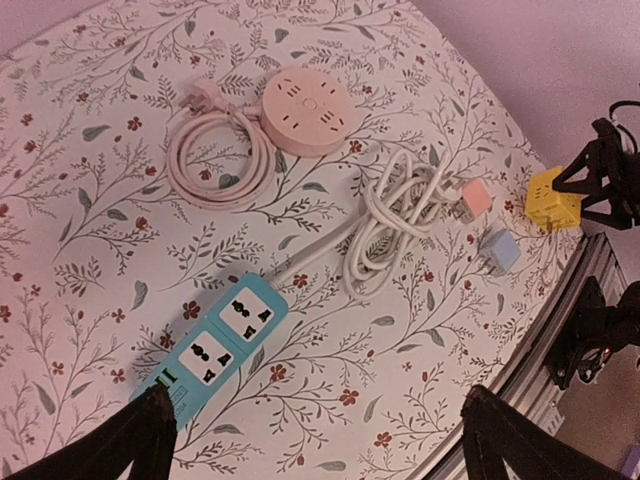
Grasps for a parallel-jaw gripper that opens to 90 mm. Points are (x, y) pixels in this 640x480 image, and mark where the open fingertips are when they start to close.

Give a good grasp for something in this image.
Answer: [[187, 318], [246, 373]]

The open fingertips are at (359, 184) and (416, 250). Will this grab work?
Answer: Yes

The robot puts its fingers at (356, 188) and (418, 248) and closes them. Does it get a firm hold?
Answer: Yes

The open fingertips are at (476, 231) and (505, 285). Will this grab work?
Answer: Yes

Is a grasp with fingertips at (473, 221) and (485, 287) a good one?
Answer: No

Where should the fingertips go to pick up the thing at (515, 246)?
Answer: [[482, 227], [510, 274]]

